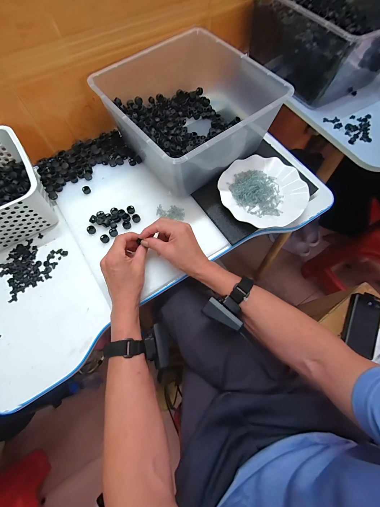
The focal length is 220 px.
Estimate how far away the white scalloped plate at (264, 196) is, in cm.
49.2
